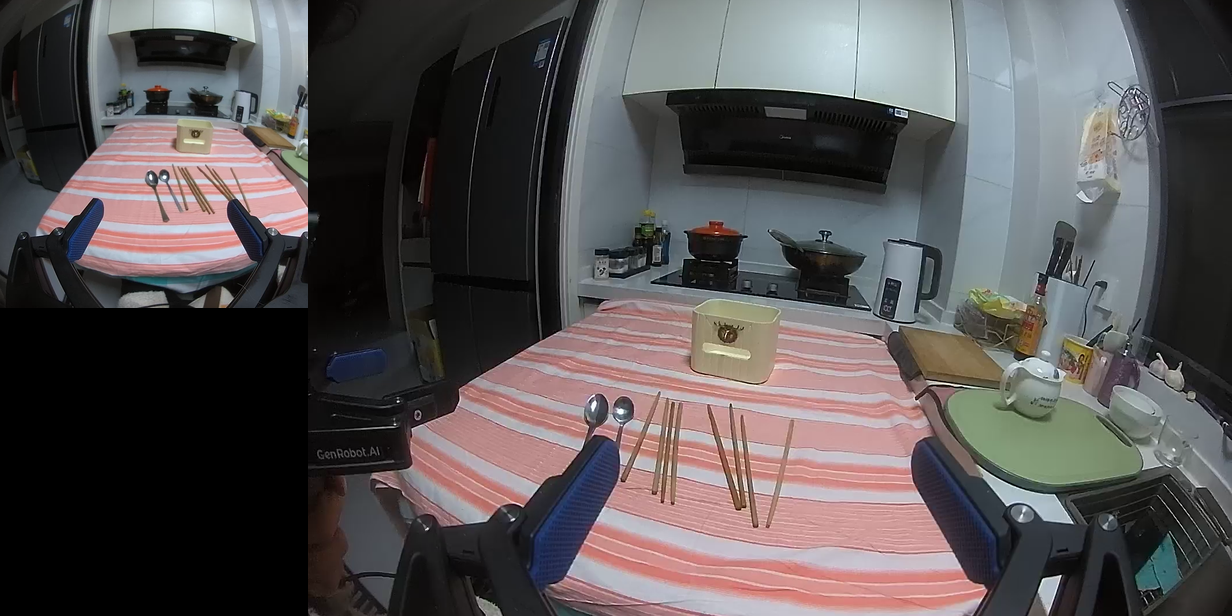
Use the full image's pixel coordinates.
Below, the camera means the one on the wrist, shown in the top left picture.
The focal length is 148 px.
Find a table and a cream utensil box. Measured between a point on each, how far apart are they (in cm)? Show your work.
Table: pixel (118, 229), depth: about 31.1 cm
Cream utensil box: pixel (195, 139), depth: about 63.0 cm
Difference across the image: about 34.9 cm
Depth difference = 63.0 - 31.1 = 31.9 cm
Straight-line distance = sqrt(difference across the image^2 + depth difference^2) = sqrt(34.9^2 + 31.9^2) = 47.3 cm
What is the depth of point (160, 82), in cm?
139.1
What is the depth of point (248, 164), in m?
0.57
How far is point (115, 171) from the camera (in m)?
0.53
